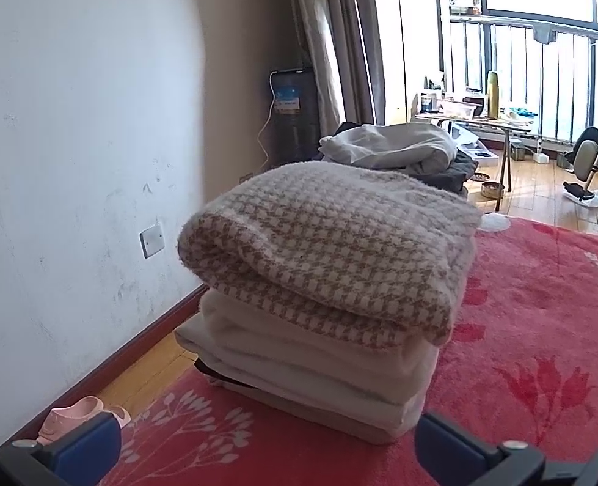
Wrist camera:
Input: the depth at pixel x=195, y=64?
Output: ~1517 mm
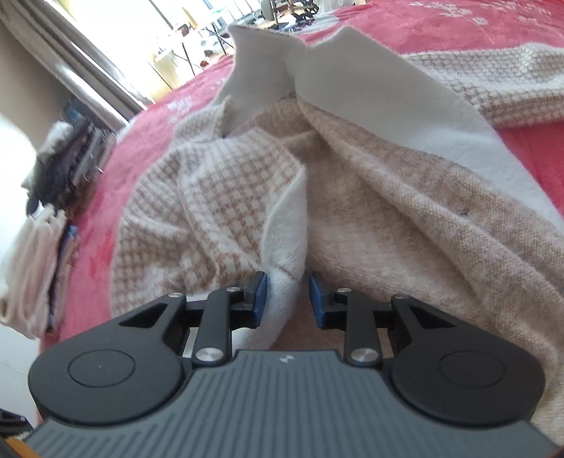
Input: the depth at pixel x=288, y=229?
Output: ~141 mm
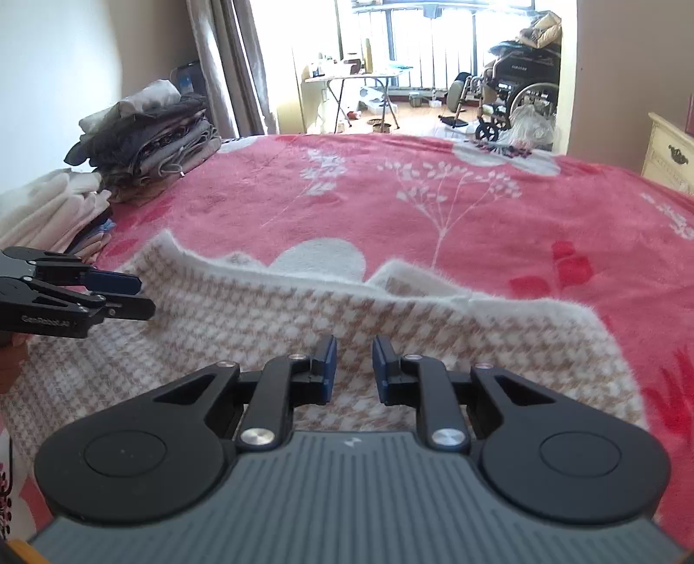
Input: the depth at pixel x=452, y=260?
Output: ~311 mm
